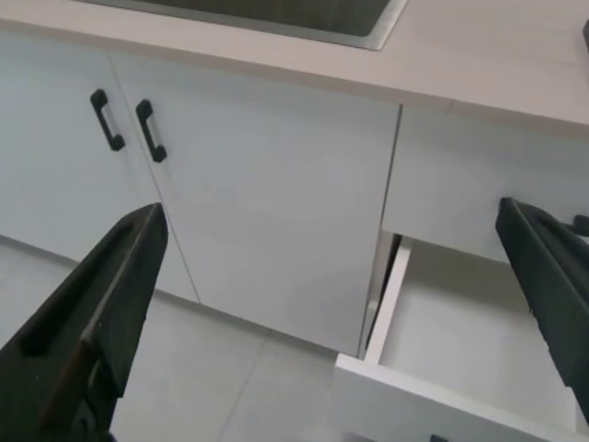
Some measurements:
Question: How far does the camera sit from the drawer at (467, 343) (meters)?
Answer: 0.699

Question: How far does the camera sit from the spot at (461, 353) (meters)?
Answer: 0.689

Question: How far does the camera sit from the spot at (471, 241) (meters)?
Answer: 0.581

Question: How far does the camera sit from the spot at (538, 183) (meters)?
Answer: 0.486

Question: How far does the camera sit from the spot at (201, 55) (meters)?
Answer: 0.511

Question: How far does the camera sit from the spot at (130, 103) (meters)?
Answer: 0.627

